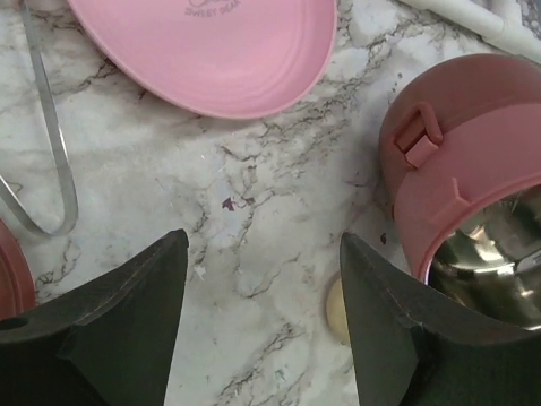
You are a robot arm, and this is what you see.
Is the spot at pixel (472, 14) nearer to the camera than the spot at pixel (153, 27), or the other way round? spot at pixel (153, 27)
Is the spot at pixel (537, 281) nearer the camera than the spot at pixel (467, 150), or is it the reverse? spot at pixel (467, 150)
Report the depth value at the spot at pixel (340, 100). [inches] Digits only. 14.1
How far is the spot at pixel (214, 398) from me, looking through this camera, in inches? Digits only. 10.7
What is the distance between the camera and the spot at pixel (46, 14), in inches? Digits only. 9.2
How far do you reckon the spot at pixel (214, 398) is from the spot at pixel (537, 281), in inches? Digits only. 8.8
